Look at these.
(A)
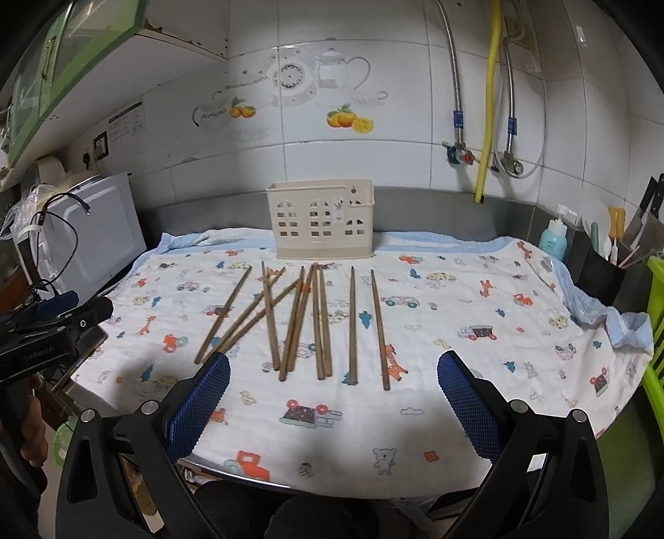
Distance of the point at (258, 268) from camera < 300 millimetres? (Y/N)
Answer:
N.
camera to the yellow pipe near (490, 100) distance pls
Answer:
352 millimetres.
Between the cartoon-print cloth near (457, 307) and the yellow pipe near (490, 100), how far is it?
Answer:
442 millimetres.
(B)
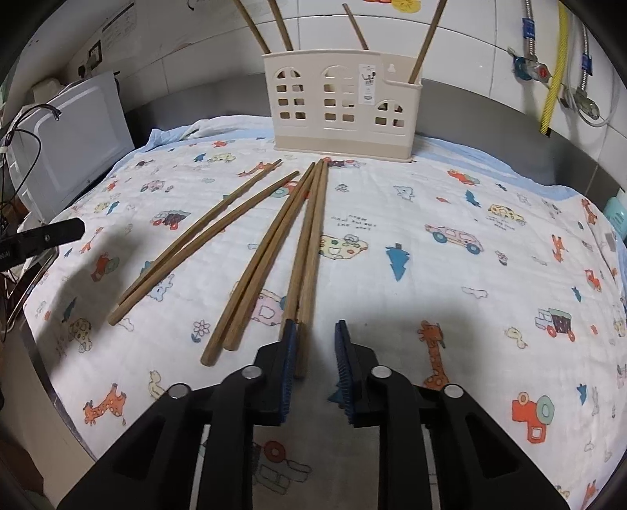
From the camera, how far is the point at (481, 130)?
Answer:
281 millimetres.
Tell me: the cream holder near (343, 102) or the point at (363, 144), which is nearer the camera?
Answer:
The cream holder near (343, 102).
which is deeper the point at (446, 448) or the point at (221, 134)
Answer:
The point at (221, 134).
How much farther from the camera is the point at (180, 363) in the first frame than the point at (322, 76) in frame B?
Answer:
62 millimetres.
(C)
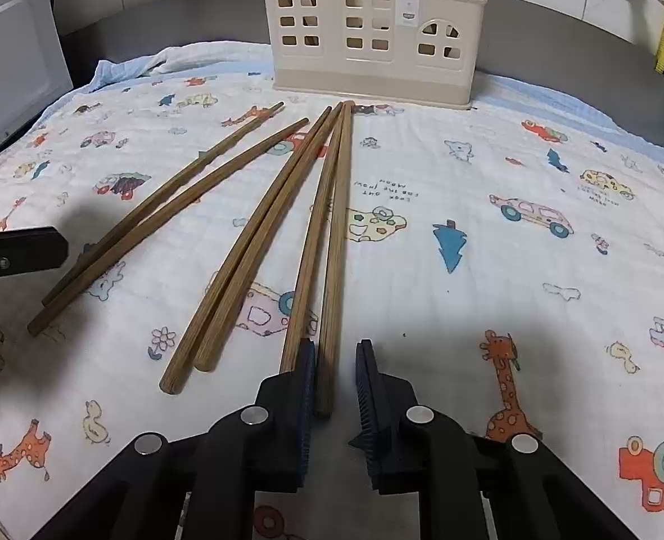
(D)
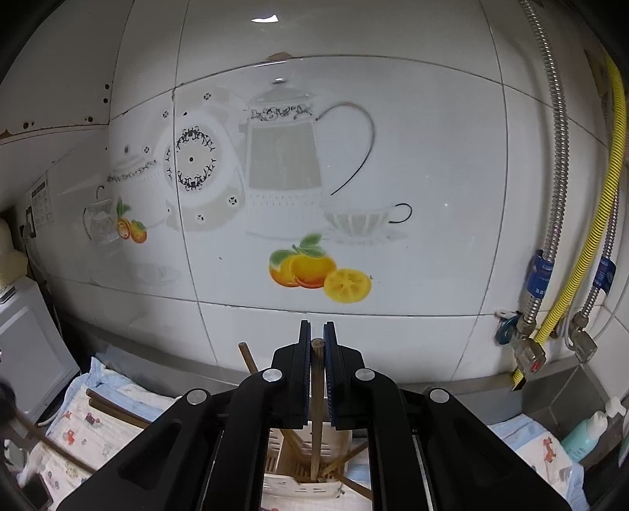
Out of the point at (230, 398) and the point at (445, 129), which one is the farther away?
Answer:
The point at (445, 129).
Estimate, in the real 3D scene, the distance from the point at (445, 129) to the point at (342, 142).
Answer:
92 millimetres.
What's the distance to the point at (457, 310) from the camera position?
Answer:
224 millimetres.
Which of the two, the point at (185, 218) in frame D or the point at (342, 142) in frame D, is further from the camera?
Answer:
The point at (185, 218) in frame D.
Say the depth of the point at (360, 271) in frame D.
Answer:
224 millimetres.
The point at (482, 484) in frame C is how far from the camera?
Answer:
65 millimetres.
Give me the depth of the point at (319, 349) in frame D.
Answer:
108 millimetres.
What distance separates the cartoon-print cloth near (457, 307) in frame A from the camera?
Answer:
346 millimetres.
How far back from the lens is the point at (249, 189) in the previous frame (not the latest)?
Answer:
198 millimetres.
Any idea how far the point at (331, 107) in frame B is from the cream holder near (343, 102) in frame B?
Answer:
17 millimetres.
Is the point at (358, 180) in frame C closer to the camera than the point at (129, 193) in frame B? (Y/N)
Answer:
Y.
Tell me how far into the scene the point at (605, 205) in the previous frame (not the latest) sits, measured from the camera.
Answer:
187 millimetres.
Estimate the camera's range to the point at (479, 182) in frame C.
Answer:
198 millimetres.
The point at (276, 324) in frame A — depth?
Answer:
341 millimetres.
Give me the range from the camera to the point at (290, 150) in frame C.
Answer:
224 millimetres.
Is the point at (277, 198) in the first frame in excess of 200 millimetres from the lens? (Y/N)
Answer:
Y.
